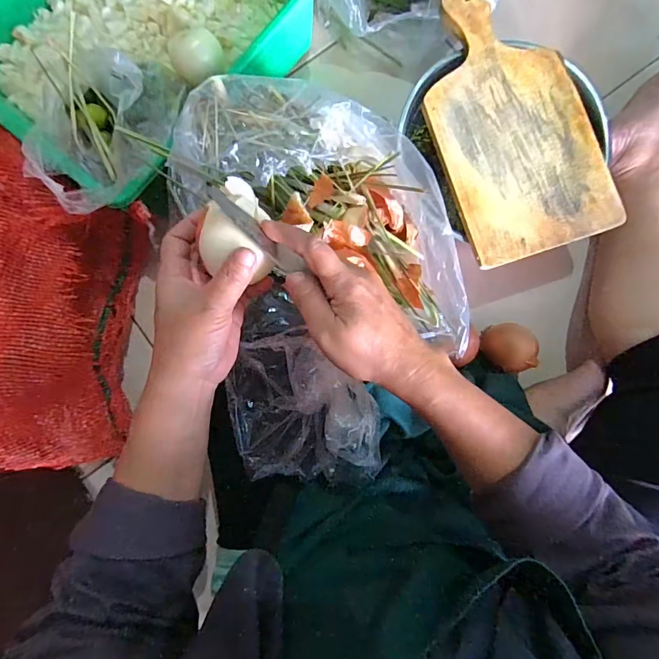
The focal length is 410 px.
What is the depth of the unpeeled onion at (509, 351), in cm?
52.7
